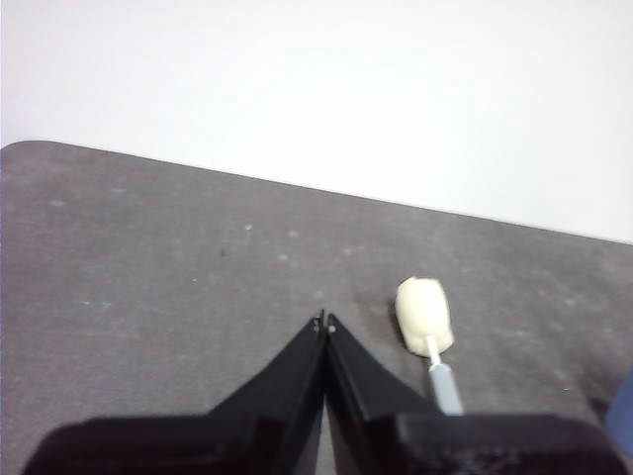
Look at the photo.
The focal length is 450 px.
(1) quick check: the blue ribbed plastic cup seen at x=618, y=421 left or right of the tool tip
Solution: My answer: right.
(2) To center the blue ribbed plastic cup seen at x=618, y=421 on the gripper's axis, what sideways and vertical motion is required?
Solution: The gripper should go 10.9 in to the right and 9.3 in down.
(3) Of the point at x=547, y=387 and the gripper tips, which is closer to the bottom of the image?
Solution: The point at x=547, y=387 is closer to the bottom edge than the gripper tips.
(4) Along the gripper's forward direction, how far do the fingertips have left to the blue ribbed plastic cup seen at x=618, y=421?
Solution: Approximately 8.6 in.
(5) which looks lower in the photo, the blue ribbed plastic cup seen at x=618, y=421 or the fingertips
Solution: In the photo, the blue ribbed plastic cup seen at x=618, y=421 appears lower than the fingertips.
